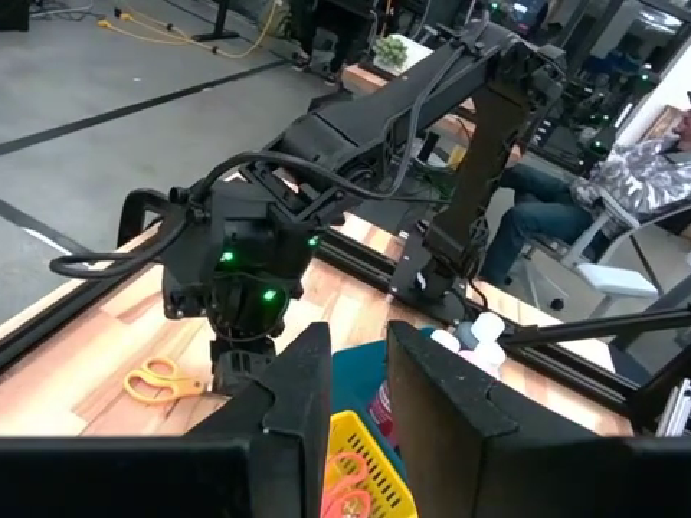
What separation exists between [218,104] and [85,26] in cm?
141.7

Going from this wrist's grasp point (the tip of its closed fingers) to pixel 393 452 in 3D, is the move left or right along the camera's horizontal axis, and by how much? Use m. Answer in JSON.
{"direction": "right", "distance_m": 0.041}

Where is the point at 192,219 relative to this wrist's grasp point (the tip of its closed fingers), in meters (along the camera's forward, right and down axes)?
(0.220, -0.115, -0.049)

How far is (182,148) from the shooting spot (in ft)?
8.79

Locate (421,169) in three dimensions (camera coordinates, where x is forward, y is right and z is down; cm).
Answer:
(299.5, 47.5, -57.1)

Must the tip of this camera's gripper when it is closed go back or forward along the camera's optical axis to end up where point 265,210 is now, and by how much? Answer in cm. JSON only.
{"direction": "forward", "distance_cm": 23.8}

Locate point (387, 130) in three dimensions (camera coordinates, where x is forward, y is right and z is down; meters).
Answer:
(0.378, 0.034, -0.104)

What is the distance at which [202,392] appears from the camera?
47.7 cm

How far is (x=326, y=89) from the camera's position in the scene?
4.74 metres

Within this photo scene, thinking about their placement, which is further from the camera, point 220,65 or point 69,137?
point 220,65

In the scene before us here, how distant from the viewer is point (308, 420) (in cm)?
6.2

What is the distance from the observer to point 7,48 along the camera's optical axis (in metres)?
2.88

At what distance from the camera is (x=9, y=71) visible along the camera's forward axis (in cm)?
266.2

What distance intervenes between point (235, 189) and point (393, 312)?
0.43 meters

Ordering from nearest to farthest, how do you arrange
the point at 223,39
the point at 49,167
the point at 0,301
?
the point at 0,301 → the point at 49,167 → the point at 223,39

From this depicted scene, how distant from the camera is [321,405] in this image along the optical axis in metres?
0.07

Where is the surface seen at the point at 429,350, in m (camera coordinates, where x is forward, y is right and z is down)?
(0.089, 0.016, 0.017)

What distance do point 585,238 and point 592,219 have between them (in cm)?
10.5

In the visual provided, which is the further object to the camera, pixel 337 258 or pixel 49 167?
pixel 49 167

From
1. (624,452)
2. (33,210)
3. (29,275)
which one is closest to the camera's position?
(624,452)

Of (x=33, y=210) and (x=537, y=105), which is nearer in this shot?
(x=537, y=105)

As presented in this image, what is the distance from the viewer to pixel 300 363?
8.1cm

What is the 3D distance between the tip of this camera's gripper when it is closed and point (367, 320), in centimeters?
57.7

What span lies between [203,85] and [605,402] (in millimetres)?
3578

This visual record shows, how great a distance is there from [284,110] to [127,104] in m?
1.30

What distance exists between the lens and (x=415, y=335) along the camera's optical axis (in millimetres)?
96

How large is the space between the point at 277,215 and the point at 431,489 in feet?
0.94
